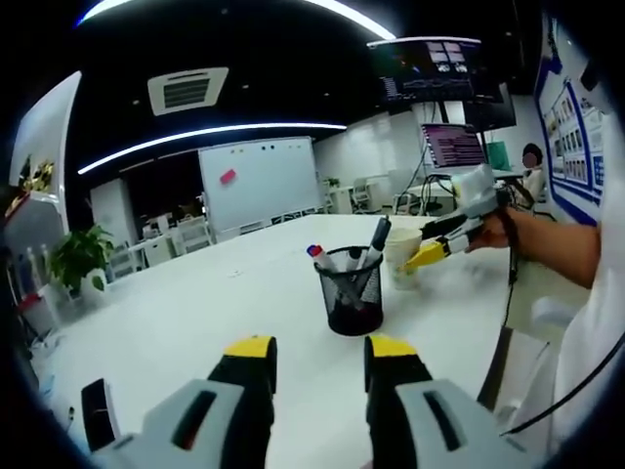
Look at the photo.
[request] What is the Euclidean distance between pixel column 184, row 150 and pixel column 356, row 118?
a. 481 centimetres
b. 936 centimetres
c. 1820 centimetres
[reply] a. 481 centimetres
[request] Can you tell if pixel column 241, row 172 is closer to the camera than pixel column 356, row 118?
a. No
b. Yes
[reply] b. Yes
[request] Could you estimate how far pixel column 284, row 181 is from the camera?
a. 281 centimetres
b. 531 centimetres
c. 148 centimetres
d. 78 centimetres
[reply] c. 148 centimetres
